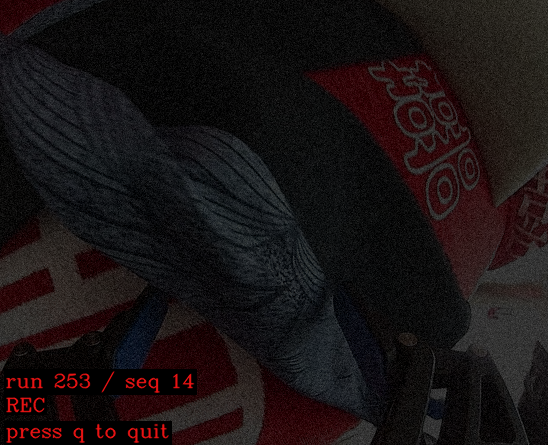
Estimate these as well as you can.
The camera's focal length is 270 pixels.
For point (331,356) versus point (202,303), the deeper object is point (331,356).
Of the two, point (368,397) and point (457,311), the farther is point (457,311).
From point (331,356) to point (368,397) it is 0.049 m.
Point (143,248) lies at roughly 0.084 m from the camera.
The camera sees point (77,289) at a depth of 0.110 m.
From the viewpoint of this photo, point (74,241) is 0.112 m away.
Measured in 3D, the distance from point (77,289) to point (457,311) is 0.245 m.
